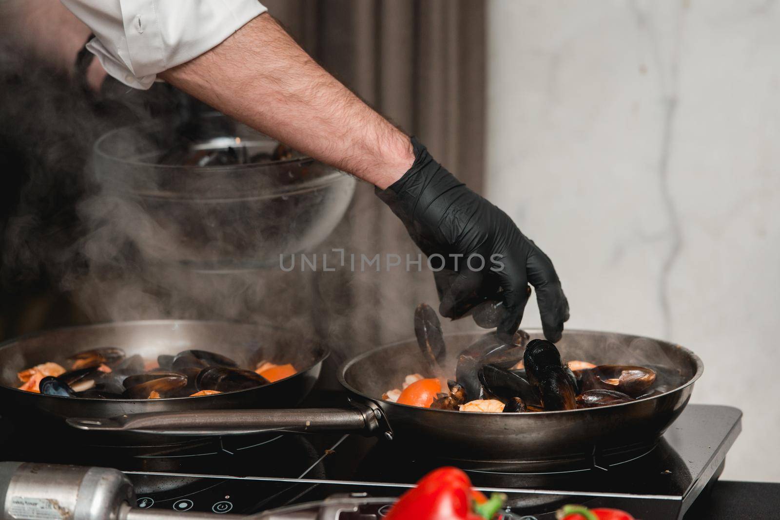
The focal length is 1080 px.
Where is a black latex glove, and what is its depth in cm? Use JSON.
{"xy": [469, 236], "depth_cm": 88.2}
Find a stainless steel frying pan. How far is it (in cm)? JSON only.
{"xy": [466, 428], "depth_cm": 75.3}
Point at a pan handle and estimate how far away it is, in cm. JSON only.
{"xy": [242, 422], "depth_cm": 75.1}
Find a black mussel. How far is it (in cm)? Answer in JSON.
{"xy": [618, 379], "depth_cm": 84.1}
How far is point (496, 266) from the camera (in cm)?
88.3
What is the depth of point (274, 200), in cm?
99.8
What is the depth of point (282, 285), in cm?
138.6
